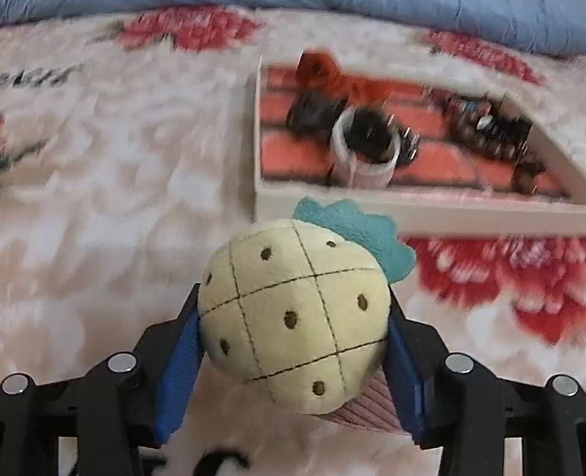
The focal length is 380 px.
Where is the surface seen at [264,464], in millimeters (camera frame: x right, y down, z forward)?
(-12, 103, 148)

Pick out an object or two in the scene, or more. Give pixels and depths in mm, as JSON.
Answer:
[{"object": "flowered plush blanket", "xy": [46, 201], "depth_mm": 236}, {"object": "shallow white cardboard tray", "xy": [430, 218], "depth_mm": 244}]

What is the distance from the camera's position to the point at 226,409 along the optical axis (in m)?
0.165

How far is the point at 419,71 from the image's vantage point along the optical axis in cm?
48.9

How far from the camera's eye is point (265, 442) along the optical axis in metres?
0.156

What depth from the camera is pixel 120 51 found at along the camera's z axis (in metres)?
0.454

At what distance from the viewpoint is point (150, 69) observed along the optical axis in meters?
0.406

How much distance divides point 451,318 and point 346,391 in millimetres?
148

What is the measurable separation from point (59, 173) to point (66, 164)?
0.013 metres

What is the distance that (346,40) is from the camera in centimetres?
55.1

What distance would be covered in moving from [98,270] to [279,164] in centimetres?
16.0

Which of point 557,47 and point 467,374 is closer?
point 467,374

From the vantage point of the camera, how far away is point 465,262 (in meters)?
0.248

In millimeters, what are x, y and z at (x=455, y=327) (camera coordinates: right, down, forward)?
(99, 56, 210)

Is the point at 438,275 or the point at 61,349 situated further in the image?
the point at 438,275

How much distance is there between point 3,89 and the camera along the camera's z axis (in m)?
0.355

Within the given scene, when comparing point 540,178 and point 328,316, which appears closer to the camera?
point 328,316

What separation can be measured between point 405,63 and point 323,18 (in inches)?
9.41
